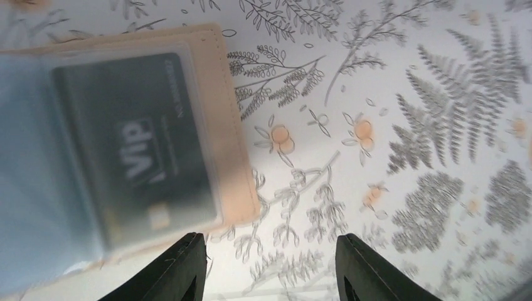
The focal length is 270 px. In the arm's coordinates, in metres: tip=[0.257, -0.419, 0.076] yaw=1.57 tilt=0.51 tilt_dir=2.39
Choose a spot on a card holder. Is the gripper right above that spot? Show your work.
Card holder: pixel (235, 163)
Where the gripper would land: (235, 206)
Offset right in the picture ≈ 0.001 m
Offset up in the picture ≈ 0.024 m
Picture right, in the arm's axes = (cos(yaw), sin(yaw)) = (cos(1.57), sin(1.57)) = (0.001, 1.000)
Picture up, in the arm's axes = (-sin(yaw), cos(yaw)) = (-1.000, 0.001)
Move = offset right · picture right + offset up · picture up = 0.001 · (0.001, 1.000) + 0.024 · (-1.000, 0.001) = (-0.024, 0.001) m
Target = tip + move = (0.257, -0.419) + (-0.024, 0.001) = (0.233, -0.418) m
Length of the move = √((-0.024)² + 0.001²) = 0.024 m
Lined up (within 0.02 m)? 0.024 ≥ 0.02, so no
